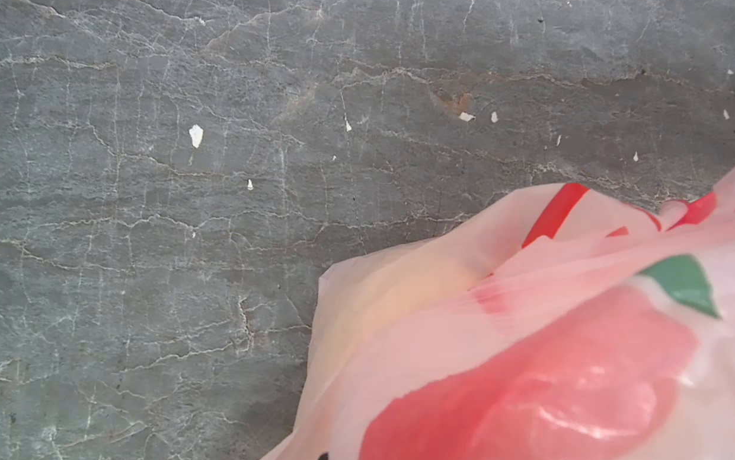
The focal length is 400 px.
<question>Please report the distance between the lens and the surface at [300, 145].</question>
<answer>18.8 cm</answer>
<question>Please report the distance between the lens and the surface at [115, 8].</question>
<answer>19.4 cm</answer>
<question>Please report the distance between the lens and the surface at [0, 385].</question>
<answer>14.8 cm</answer>
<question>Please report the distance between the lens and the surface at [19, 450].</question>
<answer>14.3 cm</answer>
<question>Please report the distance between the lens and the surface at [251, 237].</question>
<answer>17.5 cm</answer>
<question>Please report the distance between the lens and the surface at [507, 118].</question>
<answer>20.5 cm</answer>
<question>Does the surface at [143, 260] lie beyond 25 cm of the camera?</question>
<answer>no</answer>
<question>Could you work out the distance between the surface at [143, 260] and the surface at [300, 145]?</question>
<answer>8.5 cm</answer>
